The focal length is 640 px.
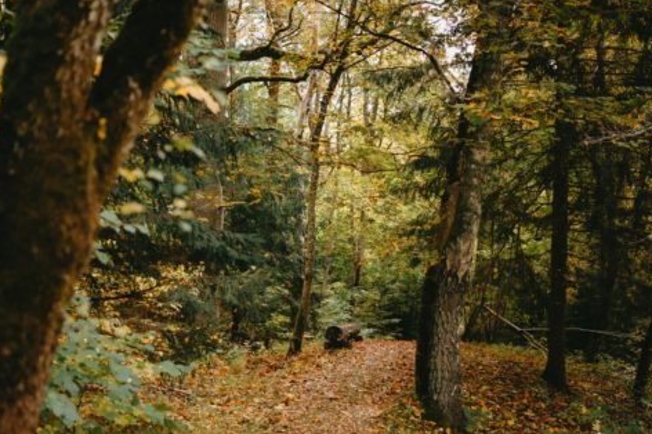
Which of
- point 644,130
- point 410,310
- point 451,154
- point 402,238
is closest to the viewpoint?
point 644,130

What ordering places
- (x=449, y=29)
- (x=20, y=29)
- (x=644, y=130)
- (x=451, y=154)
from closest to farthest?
(x=20, y=29), (x=644, y=130), (x=449, y=29), (x=451, y=154)

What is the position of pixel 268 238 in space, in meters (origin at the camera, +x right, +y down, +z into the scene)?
(-1.67, 0.65, 18.97)

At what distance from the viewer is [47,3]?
241 centimetres

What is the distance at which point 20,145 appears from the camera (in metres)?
2.36

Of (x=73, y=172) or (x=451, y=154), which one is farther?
(x=451, y=154)

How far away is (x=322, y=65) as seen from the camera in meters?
12.2

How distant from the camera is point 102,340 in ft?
16.0

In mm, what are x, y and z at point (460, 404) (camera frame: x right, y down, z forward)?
(2575, 3574, 11890)

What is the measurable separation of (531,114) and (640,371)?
28.4 feet

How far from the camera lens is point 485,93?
9.96 m

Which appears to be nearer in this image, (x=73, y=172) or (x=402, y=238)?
(x=73, y=172)

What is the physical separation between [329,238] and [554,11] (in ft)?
66.4

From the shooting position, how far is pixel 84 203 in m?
2.46

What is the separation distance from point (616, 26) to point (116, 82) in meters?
12.5

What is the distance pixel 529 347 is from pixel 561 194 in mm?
7478

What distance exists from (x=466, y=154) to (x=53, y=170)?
10.8m

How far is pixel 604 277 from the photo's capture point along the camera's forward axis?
16320 millimetres

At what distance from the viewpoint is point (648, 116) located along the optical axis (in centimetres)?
986

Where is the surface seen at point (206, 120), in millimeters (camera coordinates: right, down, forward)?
(-2016, -1615, 11141)

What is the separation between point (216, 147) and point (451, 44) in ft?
15.3

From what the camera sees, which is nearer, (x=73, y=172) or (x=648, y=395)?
(x=73, y=172)

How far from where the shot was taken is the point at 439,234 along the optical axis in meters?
13.2
